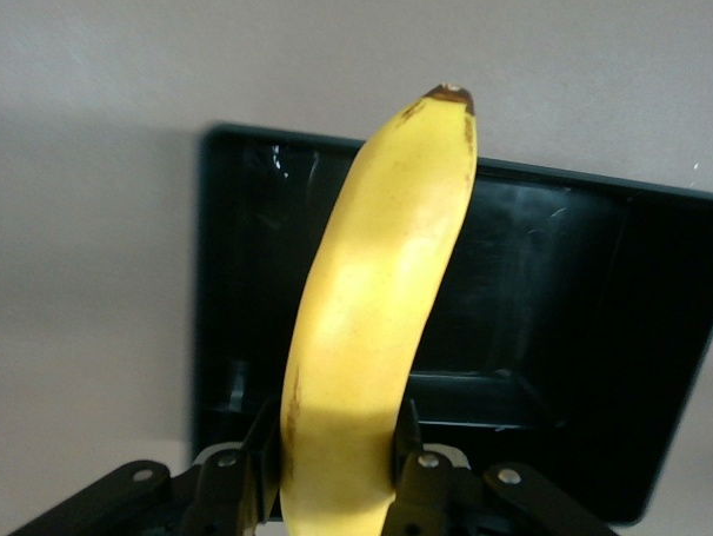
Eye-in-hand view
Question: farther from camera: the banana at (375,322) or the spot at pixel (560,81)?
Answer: The spot at pixel (560,81)

